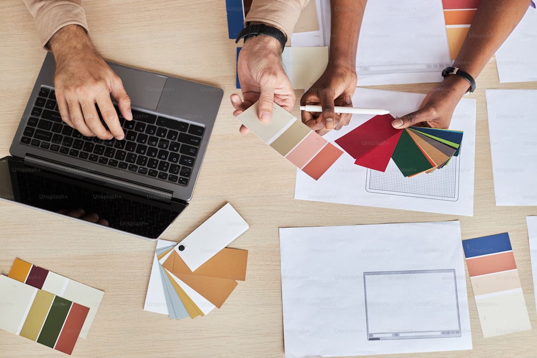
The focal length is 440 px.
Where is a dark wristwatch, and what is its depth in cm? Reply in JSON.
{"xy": [262, 31], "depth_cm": 68.1}
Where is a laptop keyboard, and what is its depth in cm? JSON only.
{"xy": [127, 154], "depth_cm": 68.5}
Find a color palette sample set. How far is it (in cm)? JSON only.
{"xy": [400, 146], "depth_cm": 69.8}
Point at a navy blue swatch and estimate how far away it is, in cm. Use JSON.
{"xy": [443, 135], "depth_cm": 69.8}
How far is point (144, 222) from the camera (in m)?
0.648
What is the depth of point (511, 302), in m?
0.678
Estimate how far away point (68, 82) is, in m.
0.677
